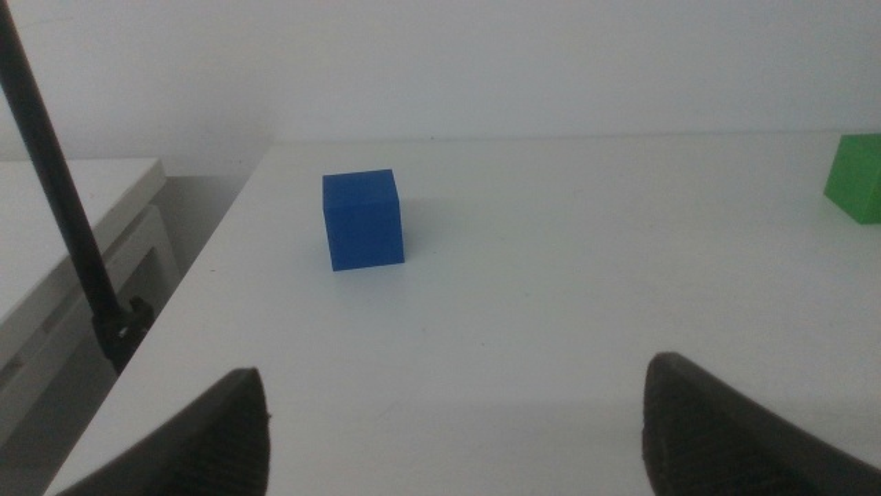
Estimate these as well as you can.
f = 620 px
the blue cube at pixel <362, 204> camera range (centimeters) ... 42.2
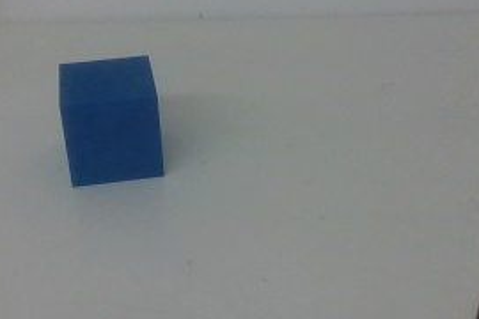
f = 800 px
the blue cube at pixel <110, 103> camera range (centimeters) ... 42.1
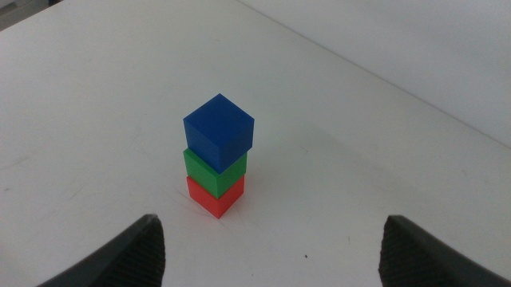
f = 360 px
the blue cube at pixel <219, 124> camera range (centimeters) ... 34.8
